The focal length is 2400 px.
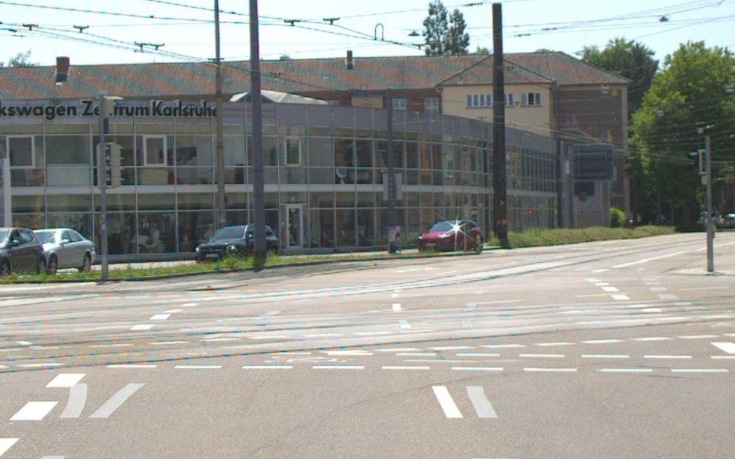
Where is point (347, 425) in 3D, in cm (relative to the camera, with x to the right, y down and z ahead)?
(-15, 150, 1847)

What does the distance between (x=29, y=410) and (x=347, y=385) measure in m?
3.67

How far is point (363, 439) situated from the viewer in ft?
56.8

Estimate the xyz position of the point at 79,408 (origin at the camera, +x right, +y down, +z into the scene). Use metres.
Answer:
(-2.35, 1.46, 19.53)

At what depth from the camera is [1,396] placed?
2067 centimetres

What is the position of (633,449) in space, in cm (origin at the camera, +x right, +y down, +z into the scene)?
(185, 152, 1679)

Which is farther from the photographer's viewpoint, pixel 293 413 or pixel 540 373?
pixel 540 373

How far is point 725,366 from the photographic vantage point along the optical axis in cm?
2425

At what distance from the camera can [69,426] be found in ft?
59.8

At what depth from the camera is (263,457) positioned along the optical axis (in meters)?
16.2

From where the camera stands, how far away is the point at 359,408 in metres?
19.7

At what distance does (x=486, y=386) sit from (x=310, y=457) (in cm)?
605

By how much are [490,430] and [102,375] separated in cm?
605

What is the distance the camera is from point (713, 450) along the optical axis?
54.9ft

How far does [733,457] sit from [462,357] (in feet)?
30.8

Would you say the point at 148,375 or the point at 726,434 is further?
the point at 148,375

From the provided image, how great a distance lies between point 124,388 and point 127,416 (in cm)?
261

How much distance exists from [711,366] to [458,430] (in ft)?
22.4

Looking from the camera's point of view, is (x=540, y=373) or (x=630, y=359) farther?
(x=630, y=359)

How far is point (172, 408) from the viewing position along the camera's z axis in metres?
19.6

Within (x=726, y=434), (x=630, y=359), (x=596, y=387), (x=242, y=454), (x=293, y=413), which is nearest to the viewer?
(x=242, y=454)

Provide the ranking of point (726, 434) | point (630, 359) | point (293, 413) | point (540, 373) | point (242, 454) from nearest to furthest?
point (242, 454) → point (726, 434) → point (293, 413) → point (540, 373) → point (630, 359)

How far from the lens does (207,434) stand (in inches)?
694
